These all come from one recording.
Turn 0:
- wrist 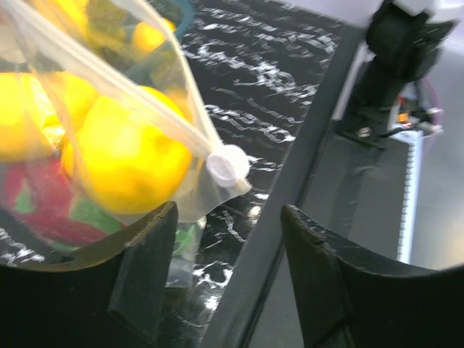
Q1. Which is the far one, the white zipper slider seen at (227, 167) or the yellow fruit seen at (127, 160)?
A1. the yellow fruit

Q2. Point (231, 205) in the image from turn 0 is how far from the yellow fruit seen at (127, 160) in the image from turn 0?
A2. 7.6 in

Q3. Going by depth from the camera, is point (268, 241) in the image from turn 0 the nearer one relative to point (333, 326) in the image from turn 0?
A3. no

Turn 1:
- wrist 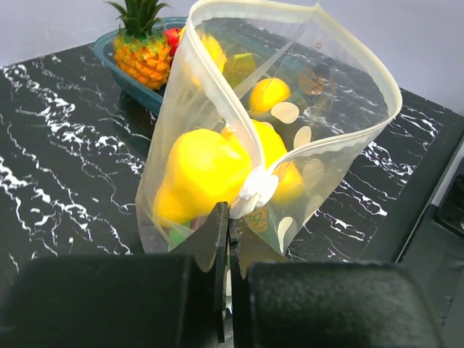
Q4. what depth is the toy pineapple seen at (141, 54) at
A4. 18.3 in

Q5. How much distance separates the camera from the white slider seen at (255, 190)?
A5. 4.5 in

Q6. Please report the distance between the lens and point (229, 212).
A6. 4.6 in

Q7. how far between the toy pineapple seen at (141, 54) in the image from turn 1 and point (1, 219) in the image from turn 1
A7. 12.3 in

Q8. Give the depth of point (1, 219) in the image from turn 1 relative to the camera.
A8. 13.1 in

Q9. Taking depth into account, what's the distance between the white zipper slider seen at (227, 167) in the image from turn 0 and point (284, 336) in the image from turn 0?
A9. 8.4 in

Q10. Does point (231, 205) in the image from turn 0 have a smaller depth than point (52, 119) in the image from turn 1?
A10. yes

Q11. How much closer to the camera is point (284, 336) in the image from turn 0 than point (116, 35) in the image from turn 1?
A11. 9.7 in

